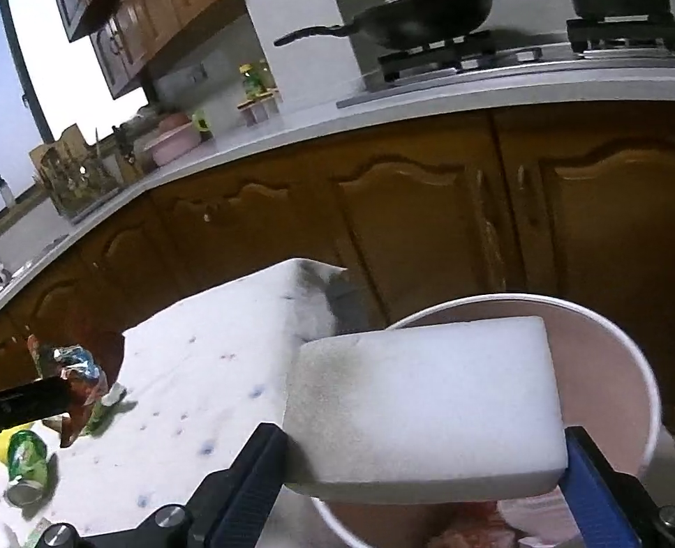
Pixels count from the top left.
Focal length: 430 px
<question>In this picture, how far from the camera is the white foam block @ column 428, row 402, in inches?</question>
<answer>About 4.2 inches</answer>
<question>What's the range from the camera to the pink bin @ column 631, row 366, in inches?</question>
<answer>About 7.7 inches</answer>
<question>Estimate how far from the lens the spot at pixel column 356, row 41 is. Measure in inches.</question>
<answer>About 39.4 inches</answer>
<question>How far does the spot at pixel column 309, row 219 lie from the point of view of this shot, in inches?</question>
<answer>About 39.5 inches</answer>
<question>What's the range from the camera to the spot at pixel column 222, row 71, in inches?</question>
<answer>About 67.3 inches</answer>
